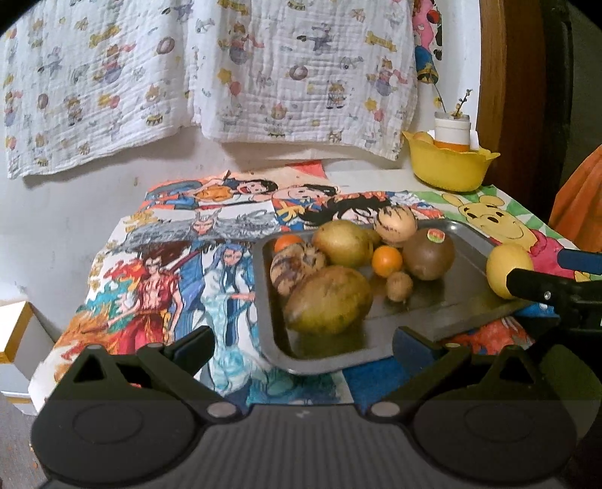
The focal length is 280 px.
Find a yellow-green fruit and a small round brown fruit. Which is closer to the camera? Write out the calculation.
Yellow-green fruit: pixel (333, 299), depth ≈ 19.4 cm
Small round brown fruit: pixel (400, 286), depth ≈ 24.1 cm
Depths: 19.4 < 24.1
Closer: yellow-green fruit
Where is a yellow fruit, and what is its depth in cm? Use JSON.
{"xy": [506, 257], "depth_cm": 22.1}
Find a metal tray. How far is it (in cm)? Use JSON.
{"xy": [458, 302], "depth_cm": 24.6}
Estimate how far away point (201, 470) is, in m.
0.04
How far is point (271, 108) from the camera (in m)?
0.47
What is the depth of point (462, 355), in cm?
8.2
